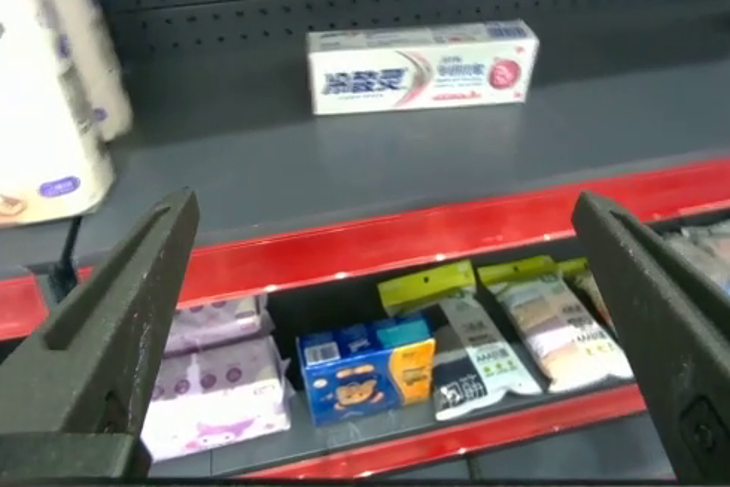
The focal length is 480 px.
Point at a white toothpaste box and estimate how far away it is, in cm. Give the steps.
Location: (422, 67)
Endpoints: (309, 74), (535, 61)
Size in pixels = √((535 - 309)² + (74 - 61)²) = 226 px
Real size ≈ 19.7 cm
Distance from the camera = focal length × real size / size in pixels = 480 × 19.7 / 226 = 41.8 cm
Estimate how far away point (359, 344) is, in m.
0.586
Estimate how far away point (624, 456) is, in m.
1.009
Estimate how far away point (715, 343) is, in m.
0.078
